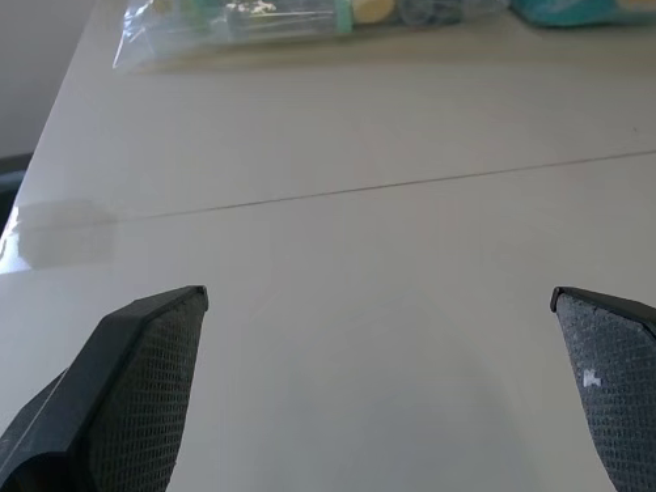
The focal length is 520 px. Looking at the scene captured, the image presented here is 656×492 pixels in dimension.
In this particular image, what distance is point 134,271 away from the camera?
284 mm

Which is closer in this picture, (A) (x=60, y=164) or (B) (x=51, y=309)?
(B) (x=51, y=309)

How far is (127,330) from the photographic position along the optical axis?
0.07 metres

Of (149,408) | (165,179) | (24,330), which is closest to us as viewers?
(149,408)

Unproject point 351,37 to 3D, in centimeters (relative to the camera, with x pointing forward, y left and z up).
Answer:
(45.8, -2.0, 18.3)

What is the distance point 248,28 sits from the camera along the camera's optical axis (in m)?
0.44

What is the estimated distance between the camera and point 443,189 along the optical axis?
1.015 ft

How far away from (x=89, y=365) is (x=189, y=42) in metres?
0.44

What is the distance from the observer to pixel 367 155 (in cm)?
33.9

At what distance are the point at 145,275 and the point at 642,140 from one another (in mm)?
320

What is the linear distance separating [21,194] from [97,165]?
0.172ft

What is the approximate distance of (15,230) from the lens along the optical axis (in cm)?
32.1

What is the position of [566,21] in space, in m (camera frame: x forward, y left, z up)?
(0.436, -0.200, 0.189)

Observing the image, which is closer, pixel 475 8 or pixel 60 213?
pixel 60 213

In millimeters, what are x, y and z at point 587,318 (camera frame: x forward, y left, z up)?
(89, -45, -13)

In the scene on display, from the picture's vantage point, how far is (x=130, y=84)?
43.6 cm

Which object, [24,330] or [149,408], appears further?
[24,330]

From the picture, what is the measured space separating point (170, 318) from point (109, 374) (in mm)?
20

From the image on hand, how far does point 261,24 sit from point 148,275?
10.36 inches

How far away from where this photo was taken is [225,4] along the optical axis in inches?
17.30

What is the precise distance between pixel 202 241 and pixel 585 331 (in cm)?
23.7

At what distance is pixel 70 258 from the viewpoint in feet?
0.97

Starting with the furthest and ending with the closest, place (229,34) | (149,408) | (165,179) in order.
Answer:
1. (229,34)
2. (165,179)
3. (149,408)
